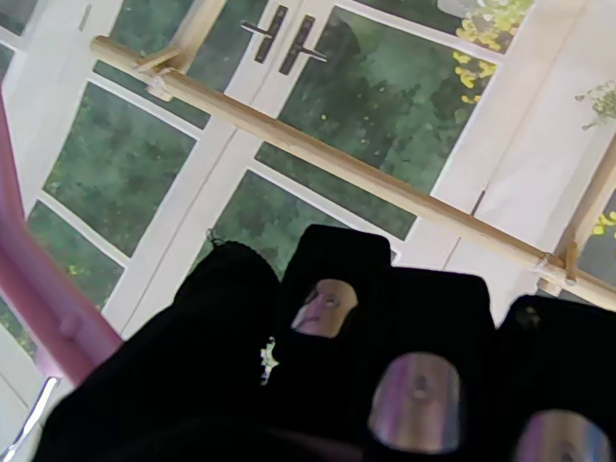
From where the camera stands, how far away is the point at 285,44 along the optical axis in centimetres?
56.9

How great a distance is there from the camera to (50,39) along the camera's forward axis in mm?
724

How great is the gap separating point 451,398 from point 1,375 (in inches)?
29.01

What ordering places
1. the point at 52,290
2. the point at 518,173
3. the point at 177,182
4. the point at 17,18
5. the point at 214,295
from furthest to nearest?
the point at 17,18, the point at 177,182, the point at 518,173, the point at 52,290, the point at 214,295

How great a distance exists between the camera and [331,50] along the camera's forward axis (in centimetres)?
54.2

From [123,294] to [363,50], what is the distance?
0.413 m

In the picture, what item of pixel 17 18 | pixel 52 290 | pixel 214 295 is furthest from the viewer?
pixel 17 18

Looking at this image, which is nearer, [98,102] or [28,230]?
[28,230]

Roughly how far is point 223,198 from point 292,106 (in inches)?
5.31

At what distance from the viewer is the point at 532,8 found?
450 millimetres

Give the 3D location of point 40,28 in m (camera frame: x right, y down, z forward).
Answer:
(-0.376, -0.289, 0.734)

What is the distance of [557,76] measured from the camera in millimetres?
433

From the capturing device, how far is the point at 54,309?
0.530 feet

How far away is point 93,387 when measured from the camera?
92 mm

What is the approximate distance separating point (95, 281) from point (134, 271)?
66 millimetres

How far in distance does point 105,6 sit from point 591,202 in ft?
2.212

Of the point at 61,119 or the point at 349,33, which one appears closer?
the point at 349,33

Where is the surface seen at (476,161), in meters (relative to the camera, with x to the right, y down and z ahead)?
(0.173, -0.071, 0.463)

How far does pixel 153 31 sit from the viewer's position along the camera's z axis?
2.130 feet

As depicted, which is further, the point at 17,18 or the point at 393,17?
the point at 17,18

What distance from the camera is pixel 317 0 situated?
557 mm

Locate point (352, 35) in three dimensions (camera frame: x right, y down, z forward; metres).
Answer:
(0.053, -0.222, 0.534)

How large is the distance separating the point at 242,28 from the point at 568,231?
0.463 m
